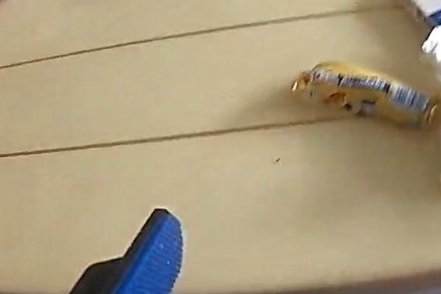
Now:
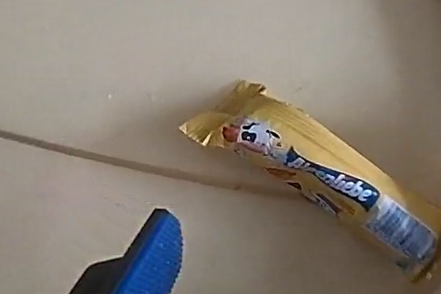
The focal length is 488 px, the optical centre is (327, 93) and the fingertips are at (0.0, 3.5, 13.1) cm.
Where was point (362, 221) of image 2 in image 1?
[386, 101]
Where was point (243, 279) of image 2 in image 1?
[334, 167]
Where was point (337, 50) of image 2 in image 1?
[349, 45]
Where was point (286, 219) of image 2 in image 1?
[348, 129]
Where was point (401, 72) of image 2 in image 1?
[385, 45]
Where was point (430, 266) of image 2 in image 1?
[430, 111]
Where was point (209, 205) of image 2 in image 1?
[304, 136]
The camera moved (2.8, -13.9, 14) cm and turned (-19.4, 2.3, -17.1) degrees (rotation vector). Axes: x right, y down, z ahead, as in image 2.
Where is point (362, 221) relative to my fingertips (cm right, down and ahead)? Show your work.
In image 1: (386, 101)
Lens distortion: small
Corrected for the turn = (386, 101) rotated by (19.4, -2.3, 17.1) degrees = (389, -52)
Shift in y = -52 − 221 = -273 px
Pixels from centre = -52 − 93 = -145 px
Depth = (focal length × move down − pixels from centre × move ahead) ÷ shift = (488 × (-13.9) − (-145) × 14) ÷ (-273) = (-6783.2 − (-2030)) ÷ (-273) = -4753.2 ÷ (-273) = 17.4 cm
Right of the camera = (x − centre x) × depth ÷ focal length = (362 − 327) × 17.4 ÷ 488 = 1.2 cm
Down from the camera = (y − centre y) × depth ÷ focal length = (221 − 93) × 17.4 ÷ 488 = 4.6 cm
From the fingertips = (right, down, depth) − fingertips = (1.2, 4.6, 17.4) − (0.0, 3.5, 13.1) = (1.2, 1.1, 4.3) cm
Between the fingers? no
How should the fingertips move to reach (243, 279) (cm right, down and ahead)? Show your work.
In image 1: (334, 167)
Lens distortion: noticeable, but triangulation still works here
Corrected for the turn = (334, 167) rotated by (19.4, -2.3, 17.1) degrees = (317, -2)
Shift in y = -2 − 279 = -281 px
Pixels from centre = -2 − 93 = -95 px
Depth = (focal length × move down − pixels from centre × move ahead) ÷ shift = (488 × (-13.9) − (-95) × 14) ÷ (-281) = (-6783.2 − (-1330)) ÷ (-281) = -5453.2 ÷ (-281) = 19.4 cm
Right of the camera ≈ -3.6 cm
Down from the camera ≈ 7.8 cm
From the fingertips = (right, down, depth) − fingertips = (-3.6, 7.8, 19.4) − (0.0, 3.5, 13.1) = (-3.6, 4.3, 6.3) cm
Between the fingers? no
